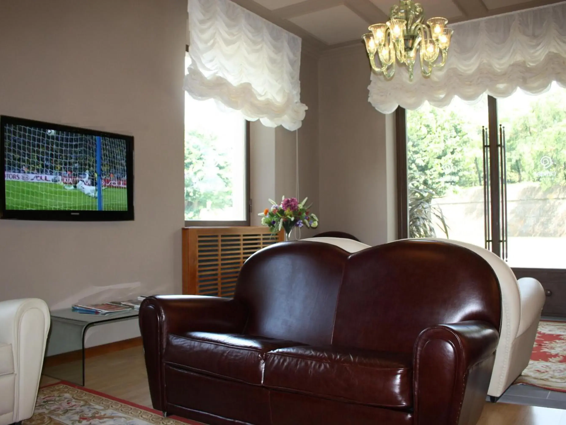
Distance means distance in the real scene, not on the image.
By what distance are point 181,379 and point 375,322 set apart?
0.88 metres

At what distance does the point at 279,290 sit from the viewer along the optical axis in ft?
8.75

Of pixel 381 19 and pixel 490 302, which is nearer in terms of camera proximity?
pixel 490 302

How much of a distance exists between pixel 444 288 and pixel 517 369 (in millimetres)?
814

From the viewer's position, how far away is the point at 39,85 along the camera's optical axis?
137 inches

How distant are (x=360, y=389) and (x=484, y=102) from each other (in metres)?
4.57

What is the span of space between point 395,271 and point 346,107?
13.5ft

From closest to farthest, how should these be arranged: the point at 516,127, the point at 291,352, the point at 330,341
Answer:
the point at 291,352, the point at 330,341, the point at 516,127

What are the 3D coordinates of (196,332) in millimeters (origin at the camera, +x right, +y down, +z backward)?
(-384, 533, -2372)

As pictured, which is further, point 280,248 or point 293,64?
point 293,64

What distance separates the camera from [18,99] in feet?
11.0

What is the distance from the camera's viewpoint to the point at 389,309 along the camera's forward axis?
7.58 feet

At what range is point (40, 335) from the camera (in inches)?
96.2

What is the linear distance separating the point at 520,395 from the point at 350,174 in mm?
3697

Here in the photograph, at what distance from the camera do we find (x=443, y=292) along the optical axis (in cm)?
221

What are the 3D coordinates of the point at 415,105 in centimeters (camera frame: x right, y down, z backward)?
(141, -114, -566)

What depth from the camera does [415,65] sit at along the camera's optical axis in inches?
222

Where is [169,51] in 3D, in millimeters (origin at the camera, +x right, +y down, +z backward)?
(-942, -1334, -4406)

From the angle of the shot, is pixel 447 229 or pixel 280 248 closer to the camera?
pixel 280 248

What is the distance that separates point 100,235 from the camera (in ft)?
12.5

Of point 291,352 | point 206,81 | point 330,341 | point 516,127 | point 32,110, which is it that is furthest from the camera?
point 516,127

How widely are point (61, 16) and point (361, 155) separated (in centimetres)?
352

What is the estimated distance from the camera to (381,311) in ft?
7.64
